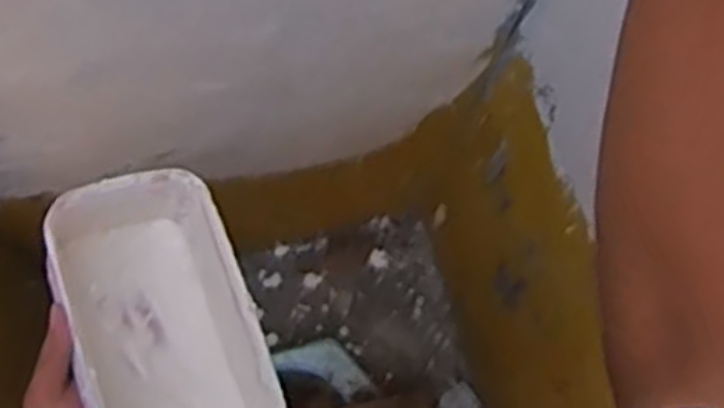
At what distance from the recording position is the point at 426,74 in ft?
3.286

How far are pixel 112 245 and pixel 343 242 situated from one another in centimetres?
102.2

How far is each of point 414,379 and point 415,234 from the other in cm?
24.7

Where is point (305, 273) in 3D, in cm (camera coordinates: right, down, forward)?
(-10.2, 12.0, 163.6)

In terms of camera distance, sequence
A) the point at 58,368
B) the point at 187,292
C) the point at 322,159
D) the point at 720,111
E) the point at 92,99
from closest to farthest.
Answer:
the point at 720,111, the point at 58,368, the point at 187,292, the point at 92,99, the point at 322,159

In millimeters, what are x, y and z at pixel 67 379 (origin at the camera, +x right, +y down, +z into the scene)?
(-187, 111, 582)

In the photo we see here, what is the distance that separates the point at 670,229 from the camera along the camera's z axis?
36.8 cm

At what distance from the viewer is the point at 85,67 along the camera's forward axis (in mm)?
728

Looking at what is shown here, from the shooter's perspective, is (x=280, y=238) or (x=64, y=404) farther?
(x=280, y=238)

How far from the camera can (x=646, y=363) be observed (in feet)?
1.243

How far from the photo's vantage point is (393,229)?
1.652 meters

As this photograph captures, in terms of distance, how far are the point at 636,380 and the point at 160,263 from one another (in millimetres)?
365

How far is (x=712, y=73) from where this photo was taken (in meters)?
0.346

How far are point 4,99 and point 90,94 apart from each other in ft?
0.238

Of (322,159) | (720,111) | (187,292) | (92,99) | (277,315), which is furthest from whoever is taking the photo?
(277,315)

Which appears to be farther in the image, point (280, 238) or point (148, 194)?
point (280, 238)

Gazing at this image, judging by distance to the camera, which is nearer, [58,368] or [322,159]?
[58,368]

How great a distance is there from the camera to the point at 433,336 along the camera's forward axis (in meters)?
1.629

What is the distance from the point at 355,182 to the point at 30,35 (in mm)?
994

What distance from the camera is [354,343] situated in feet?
5.316

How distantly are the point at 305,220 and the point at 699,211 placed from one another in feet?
4.232

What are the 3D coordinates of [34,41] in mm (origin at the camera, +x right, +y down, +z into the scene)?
(-246, -121, 661)

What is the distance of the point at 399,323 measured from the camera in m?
1.634
